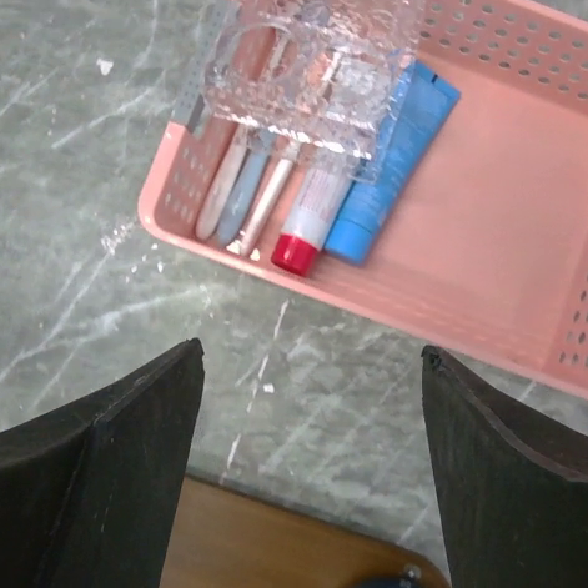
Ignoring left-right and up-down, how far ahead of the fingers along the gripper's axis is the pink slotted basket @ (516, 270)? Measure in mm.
179 mm forward.
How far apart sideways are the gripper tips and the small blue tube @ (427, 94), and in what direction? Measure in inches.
Looks like 2.9 in right.
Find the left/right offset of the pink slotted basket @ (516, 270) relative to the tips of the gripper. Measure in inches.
Maybe 5.5 in right.
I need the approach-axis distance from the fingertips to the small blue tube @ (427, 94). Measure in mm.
That'd be 268 mm.
